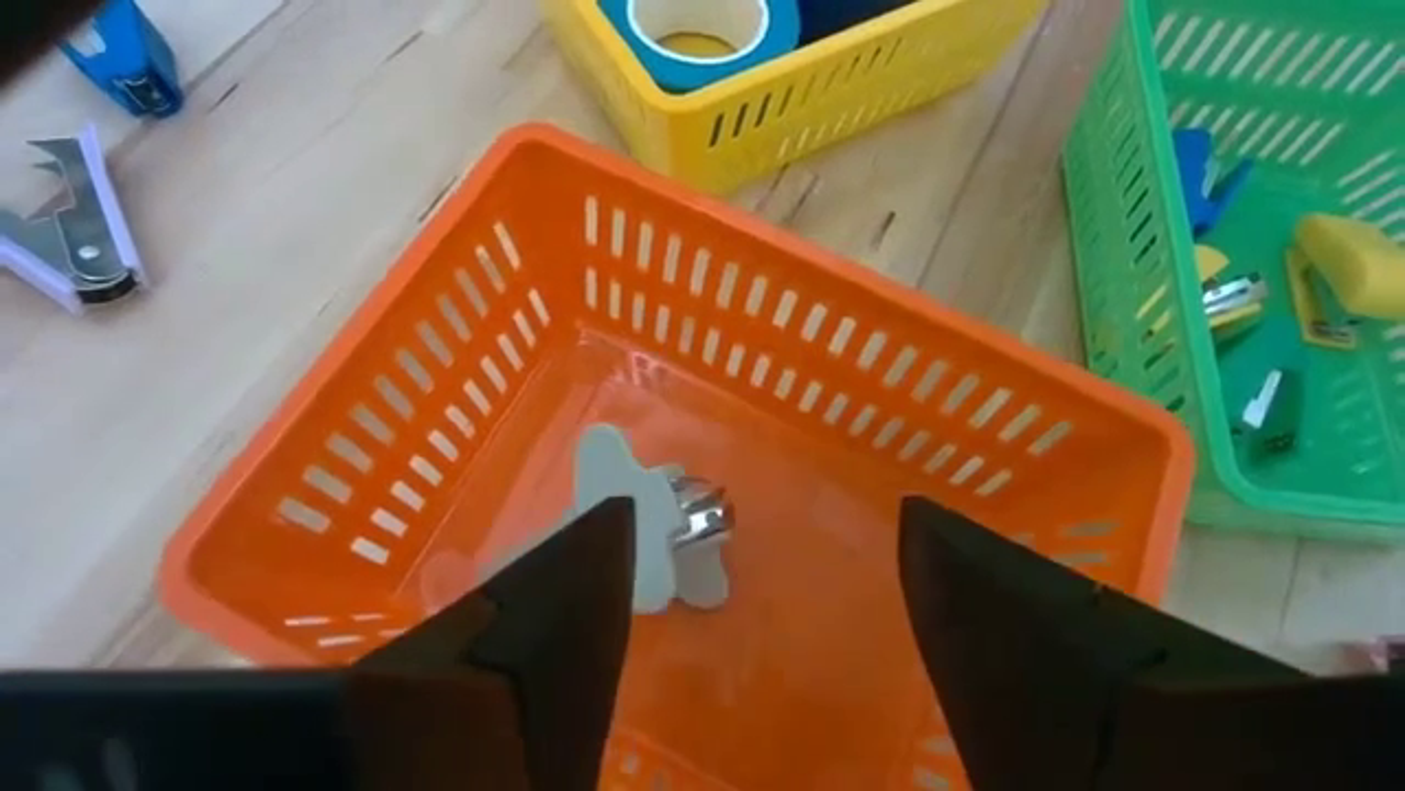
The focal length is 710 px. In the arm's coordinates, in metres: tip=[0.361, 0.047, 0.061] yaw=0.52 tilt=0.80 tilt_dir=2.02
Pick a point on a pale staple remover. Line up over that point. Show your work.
Pale staple remover: pixel (653, 535)
Spot straight below the gripper: (731, 603)
Error right in the picture ≈ -0.018 m
Error up in the picture ≈ 0.006 m
Picture right, in the arm's axes = (cos(yaw), sin(yaw)) = (cos(0.52), sin(0.52)) = (0.868, 0.497)
Picture up, in the arm's axes = (-sin(yaw), cos(yaw)) = (-0.497, 0.868)
Move = error right × picture right + error up × picture up = -0.018 × (0.868, 0.497) + 0.006 × (-0.497, 0.868) = (-0.019, -0.004) m
New position = tip + move = (0.361, 0.047) + (-0.019, -0.004) = (0.342, 0.043) m
Length of the move = √((-0.019)² + (-0.004)²) = 0.019 m
Lined up already (within 0.02 m)? 0.019 < 0.02, so yes
